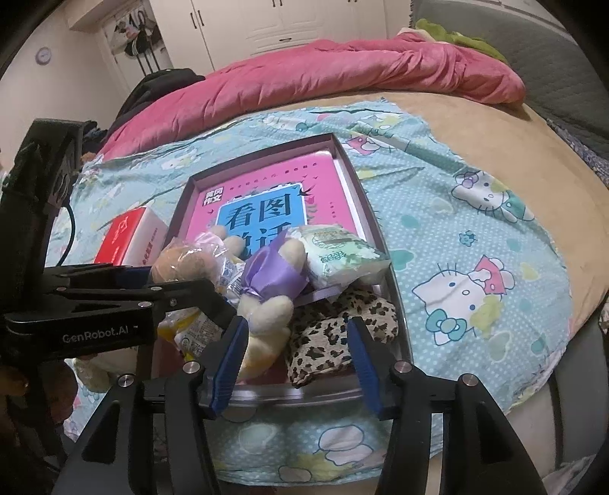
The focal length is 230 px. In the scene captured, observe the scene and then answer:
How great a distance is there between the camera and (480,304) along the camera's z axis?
6.53 inches

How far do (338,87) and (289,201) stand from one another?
44.5cm

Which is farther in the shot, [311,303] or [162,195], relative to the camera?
[162,195]

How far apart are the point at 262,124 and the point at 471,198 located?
406mm

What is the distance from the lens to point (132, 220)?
0.21 meters

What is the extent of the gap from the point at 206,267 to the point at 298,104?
498 millimetres

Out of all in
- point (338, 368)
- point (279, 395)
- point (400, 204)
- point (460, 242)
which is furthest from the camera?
point (400, 204)

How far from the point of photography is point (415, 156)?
30.0 cm

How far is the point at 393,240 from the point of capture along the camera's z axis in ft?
0.75

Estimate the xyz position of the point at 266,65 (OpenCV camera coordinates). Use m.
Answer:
(-0.096, -0.564, 0.501)

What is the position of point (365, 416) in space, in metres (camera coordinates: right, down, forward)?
(0.048, 0.114, 0.140)

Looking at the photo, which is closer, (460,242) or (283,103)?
(460,242)

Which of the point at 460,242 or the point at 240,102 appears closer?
the point at 460,242

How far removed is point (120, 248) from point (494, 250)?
40.1 cm

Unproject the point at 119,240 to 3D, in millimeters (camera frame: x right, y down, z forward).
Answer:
(-194, -22, 198)

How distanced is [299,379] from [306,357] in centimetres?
1.5

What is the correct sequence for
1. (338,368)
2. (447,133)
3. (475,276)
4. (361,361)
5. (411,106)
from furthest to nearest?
(411,106)
(447,133)
(475,276)
(338,368)
(361,361)

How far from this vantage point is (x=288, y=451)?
137mm

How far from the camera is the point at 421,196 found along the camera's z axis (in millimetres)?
256

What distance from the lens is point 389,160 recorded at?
29.8 cm

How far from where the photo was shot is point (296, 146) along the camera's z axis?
0.30 meters

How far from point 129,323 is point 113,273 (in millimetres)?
92

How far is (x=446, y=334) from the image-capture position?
162mm
